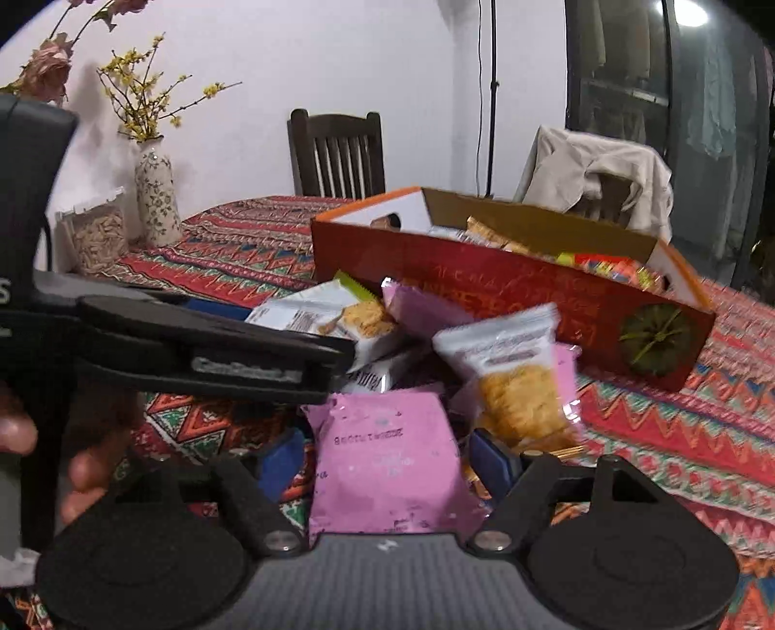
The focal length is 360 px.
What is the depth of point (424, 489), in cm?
13.9
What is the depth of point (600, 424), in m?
0.188
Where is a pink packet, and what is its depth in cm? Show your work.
Pixel: (388, 461)
Endpoints: (315, 466), (461, 461)
Apparent size = sqrt((461 - 315)^2 + (466 - 461)^2) = 146 px
Physical size: about 6.3 cm
Depth = focal length * physical size / apparent size = 360 * 6.3 / 146 = 15.5 cm
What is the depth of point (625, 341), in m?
0.211
